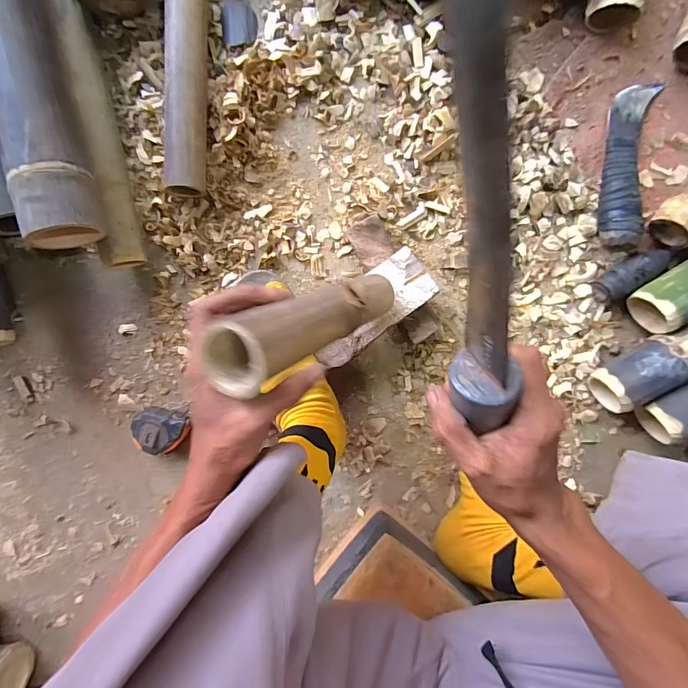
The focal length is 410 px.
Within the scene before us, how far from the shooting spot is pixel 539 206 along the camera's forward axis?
50.9cm

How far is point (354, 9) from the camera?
0.474m

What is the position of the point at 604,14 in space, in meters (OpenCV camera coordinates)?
(0.296, -0.377, 0.458)

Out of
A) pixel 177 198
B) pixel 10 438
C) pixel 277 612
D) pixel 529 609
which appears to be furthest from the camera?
pixel 10 438

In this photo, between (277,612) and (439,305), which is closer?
(277,612)

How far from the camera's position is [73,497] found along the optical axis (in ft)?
1.856

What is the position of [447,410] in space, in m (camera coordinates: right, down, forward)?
(0.066, 0.042, 0.266)

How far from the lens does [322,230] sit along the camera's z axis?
0.520 meters

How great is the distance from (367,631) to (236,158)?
1.651 feet

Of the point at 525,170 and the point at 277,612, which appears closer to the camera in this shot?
the point at 277,612

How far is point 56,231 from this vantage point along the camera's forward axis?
1.318 feet

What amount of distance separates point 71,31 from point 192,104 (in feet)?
0.514

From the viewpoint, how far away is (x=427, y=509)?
557 mm

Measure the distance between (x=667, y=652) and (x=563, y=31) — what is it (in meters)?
0.615

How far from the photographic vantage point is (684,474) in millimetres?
435

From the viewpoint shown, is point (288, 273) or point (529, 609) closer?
point (529, 609)

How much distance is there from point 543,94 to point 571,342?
31.0cm

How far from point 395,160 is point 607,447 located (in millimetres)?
460

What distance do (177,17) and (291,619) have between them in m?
0.563

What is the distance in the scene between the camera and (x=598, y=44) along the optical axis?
0.489m

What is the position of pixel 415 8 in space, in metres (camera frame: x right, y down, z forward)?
(0.087, -0.406, 0.476)

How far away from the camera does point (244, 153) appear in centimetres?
48.6

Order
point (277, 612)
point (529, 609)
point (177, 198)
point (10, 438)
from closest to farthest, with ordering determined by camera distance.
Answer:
point (277, 612)
point (529, 609)
point (177, 198)
point (10, 438)
